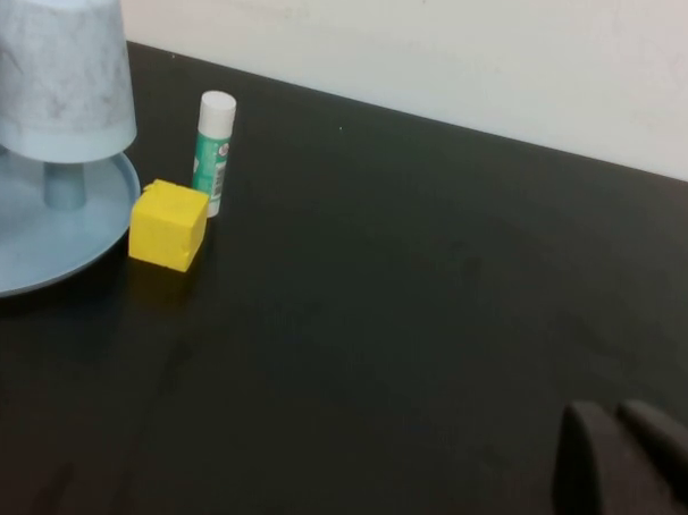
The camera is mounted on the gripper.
Q: Which is nearer to us in this shot, point 38,459 or the spot at pixel 21,242?
A: Point 38,459.
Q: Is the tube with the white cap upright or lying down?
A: The tube is standing upright.
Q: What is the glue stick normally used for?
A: Sticking paper together
Q: Guess how far point 349,51 is from the lens. Roughly is fine. Spell it out.
A: Fifty-seven centimetres.
Q: Ranking point 133,188 and point 605,492 by distance from the camera, which comes out farther?
A: Point 133,188.
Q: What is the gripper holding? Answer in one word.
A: Nothing
Q: distance point 133,188 and the spot at pixel 21,242
Roughly is fine. Spell it out.
A: Seven centimetres.
